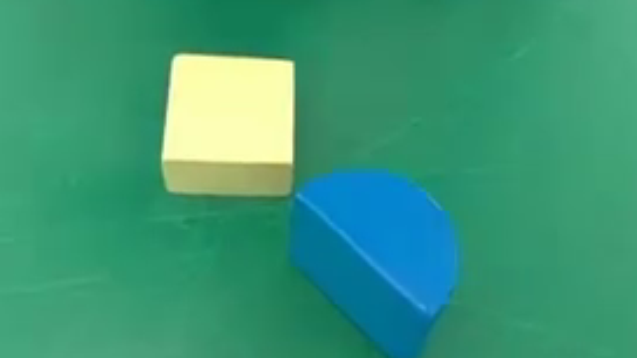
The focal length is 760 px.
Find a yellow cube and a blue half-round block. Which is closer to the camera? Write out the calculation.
Yellow cube: pixel (228, 122), depth: about 18.0 cm
Blue half-round block: pixel (375, 263), depth: about 14.9 cm
Depths: 14.9 < 18.0
Closer to the camera: blue half-round block
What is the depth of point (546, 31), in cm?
22.1
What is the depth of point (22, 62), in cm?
19.8
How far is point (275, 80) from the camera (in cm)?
18.6
